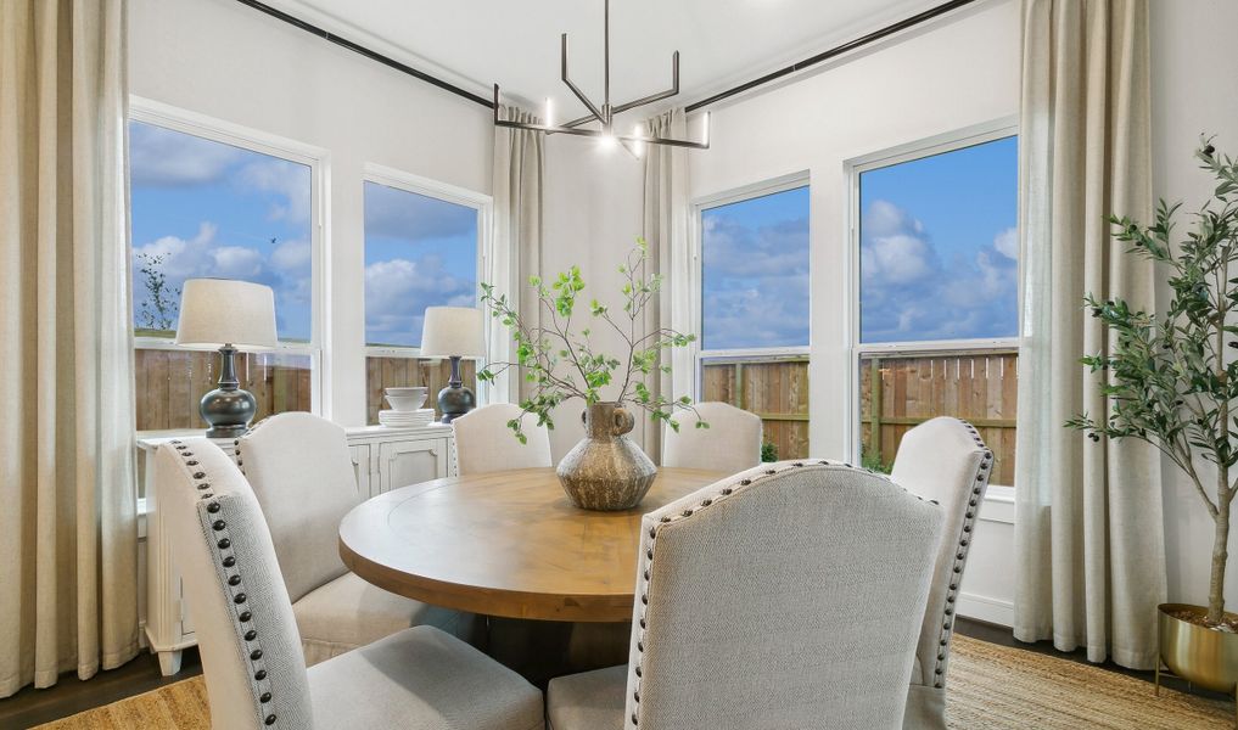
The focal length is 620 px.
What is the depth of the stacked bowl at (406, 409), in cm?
328.1
